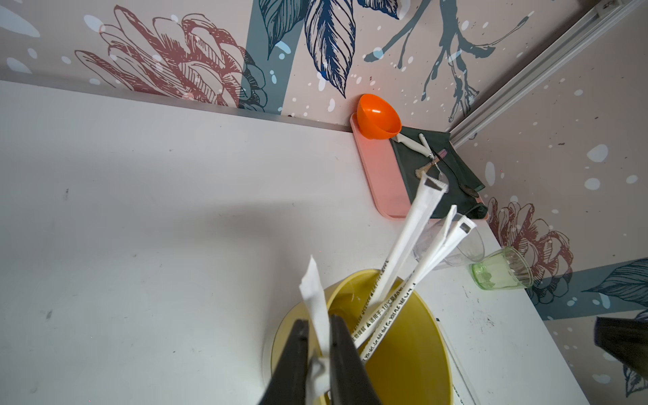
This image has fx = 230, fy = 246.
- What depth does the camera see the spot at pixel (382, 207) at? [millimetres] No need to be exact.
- 459 millimeters
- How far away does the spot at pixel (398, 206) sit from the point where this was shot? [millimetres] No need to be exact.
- 480 millimeters
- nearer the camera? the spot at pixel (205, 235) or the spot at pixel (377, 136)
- the spot at pixel (205, 235)
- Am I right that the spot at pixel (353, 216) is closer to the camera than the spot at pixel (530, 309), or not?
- yes
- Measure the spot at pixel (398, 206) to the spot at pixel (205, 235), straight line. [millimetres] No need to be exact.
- 365 millimeters
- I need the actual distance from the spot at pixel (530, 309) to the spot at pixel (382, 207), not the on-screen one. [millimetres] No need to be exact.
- 418 millimeters
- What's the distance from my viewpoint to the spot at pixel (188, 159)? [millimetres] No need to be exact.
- 330 millimeters
